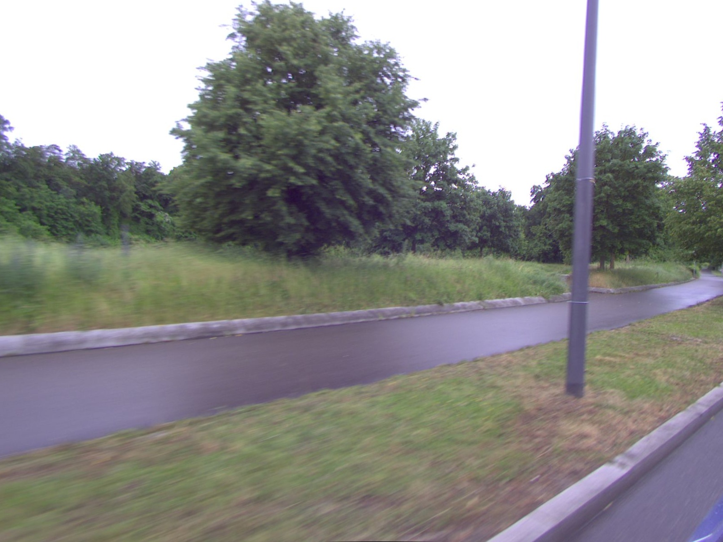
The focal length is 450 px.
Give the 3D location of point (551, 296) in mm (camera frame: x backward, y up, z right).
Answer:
(-15361, -846, 6614)

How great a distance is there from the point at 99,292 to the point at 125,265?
1.83 m

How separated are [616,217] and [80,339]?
27174 millimetres

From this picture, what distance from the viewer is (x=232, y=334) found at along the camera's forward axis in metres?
7.61

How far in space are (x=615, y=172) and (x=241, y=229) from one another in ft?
82.3

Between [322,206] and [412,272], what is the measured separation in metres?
3.37

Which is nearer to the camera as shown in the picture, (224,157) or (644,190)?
(224,157)

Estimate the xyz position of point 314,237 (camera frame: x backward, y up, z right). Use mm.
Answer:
(-10837, 776, -1114)

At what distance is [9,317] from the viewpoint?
635 cm

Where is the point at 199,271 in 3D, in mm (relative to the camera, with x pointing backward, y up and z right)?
(-9152, -13, -3249)

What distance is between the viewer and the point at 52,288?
23.2ft

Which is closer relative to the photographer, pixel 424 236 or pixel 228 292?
pixel 228 292

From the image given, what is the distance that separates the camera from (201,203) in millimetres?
11878

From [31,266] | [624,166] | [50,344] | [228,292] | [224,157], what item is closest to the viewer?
[50,344]

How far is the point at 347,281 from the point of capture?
10.5 meters

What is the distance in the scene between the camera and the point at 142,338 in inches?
272

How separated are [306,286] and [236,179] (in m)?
2.56

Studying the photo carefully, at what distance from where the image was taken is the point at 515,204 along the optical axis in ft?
142

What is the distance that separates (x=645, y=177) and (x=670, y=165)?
2.44 meters

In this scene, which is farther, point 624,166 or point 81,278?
point 624,166

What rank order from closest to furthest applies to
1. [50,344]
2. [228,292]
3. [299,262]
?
[50,344] < [228,292] < [299,262]

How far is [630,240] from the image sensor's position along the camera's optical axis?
80.0 feet

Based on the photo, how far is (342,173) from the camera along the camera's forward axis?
421 inches
